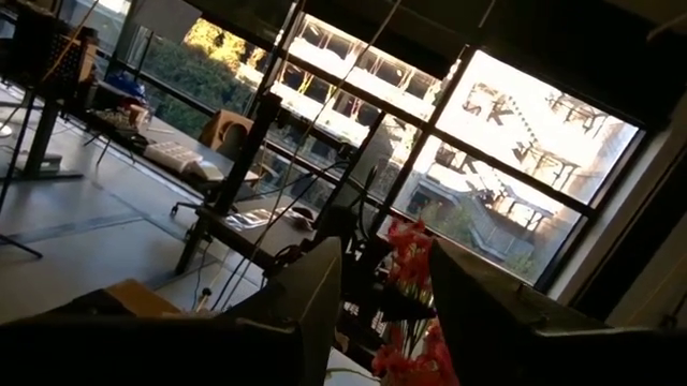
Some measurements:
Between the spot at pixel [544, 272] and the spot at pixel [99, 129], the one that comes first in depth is the spot at pixel [99, 129].
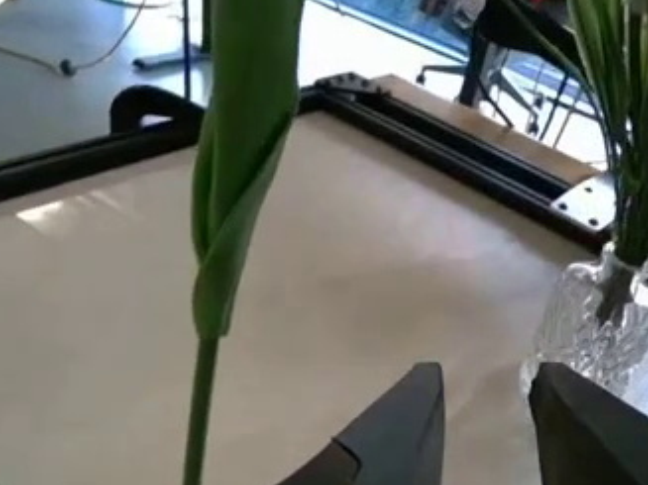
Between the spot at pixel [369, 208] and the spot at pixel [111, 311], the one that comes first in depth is the spot at pixel [111, 311].
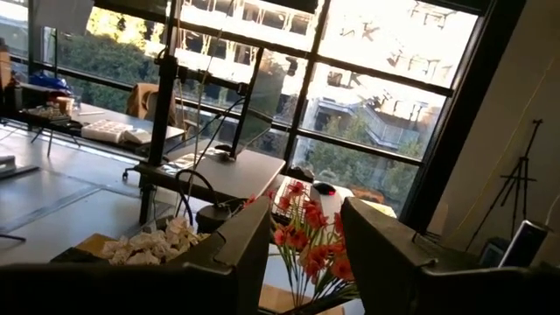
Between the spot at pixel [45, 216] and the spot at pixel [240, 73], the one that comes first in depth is the spot at pixel [45, 216].
